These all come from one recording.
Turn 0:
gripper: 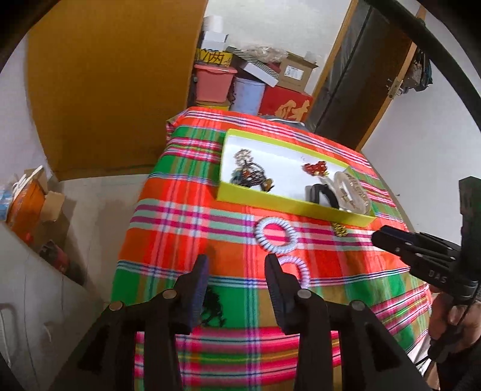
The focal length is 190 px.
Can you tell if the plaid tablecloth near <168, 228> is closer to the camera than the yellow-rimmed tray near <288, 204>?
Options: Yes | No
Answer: Yes
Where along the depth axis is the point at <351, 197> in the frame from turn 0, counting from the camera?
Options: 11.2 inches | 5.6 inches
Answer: 11.2 inches
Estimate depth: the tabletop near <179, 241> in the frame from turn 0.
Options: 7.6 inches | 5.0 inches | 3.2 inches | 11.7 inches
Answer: 7.6 inches
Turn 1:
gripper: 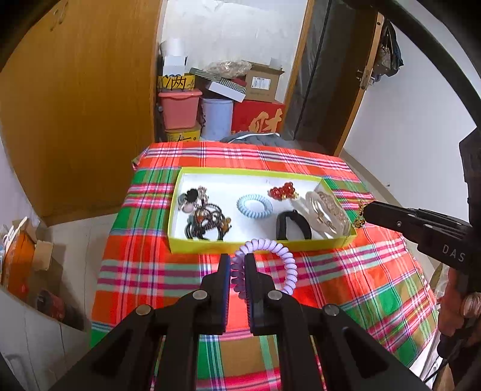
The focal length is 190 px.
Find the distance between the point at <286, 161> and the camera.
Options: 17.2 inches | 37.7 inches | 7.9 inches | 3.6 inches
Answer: 17.2 inches
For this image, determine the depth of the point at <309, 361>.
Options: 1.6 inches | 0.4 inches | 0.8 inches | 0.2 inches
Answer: 1.6 inches
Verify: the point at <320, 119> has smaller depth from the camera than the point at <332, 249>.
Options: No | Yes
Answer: No
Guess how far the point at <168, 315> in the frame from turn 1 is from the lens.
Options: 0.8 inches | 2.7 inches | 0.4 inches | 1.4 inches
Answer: 2.7 inches
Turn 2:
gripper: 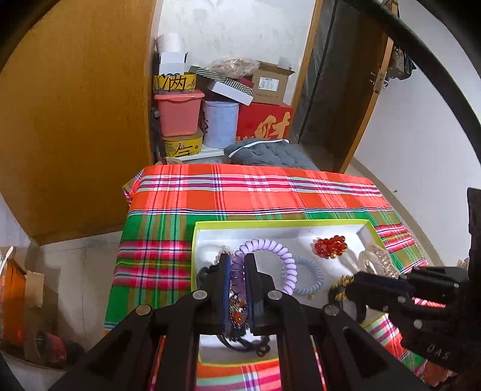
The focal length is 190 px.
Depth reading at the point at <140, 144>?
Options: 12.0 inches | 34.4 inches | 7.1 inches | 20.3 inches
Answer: 20.3 inches
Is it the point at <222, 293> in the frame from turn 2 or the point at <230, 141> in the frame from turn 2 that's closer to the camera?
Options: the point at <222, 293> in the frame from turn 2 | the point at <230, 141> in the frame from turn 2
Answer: the point at <222, 293> in the frame from turn 2
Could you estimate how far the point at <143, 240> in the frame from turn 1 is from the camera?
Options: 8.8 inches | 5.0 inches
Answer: 8.8 inches
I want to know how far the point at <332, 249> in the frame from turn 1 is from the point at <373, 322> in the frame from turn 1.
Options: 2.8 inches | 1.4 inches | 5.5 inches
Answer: 5.5 inches
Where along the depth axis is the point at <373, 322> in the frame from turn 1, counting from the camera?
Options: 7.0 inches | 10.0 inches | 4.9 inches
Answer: 7.0 inches
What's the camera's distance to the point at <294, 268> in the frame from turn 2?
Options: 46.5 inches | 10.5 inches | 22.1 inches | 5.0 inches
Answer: 5.0 inches
